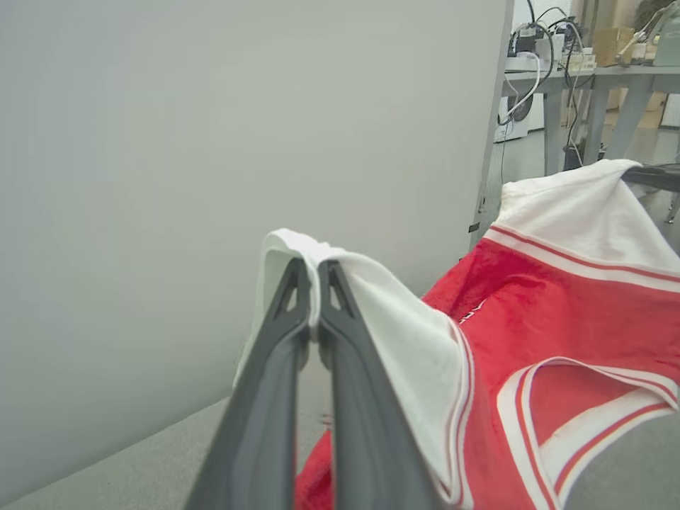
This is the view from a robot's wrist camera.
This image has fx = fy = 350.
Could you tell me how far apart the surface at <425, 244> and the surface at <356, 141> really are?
approx 0.33 metres

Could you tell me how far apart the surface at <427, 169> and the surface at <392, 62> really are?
approx 0.23 metres

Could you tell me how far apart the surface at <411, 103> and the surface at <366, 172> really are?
approx 0.15 metres

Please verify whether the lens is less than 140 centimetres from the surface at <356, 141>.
Yes.

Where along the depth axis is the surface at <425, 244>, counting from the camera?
Roughly 0.85 metres from the viewpoint.

